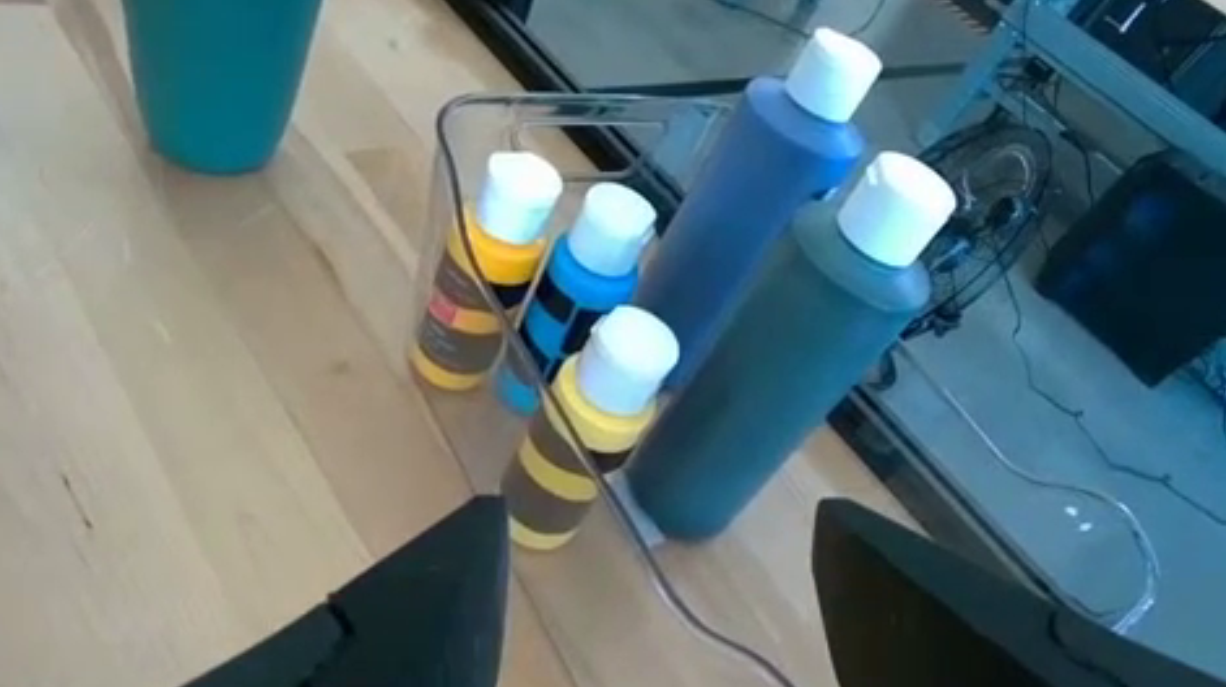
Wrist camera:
Would you be wrong to say the white cap seen at (836, 68) is in neither the centre nor the right of the picture? Answer in JSON.
Answer:
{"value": "yes"}
Which side of the white cap seen at (836, 68) needs a block so the blue bottle seen at (586, 282) can't slide sideways into it, right or left, from the camera's view? Answer in JSON.
Answer:
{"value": "left"}
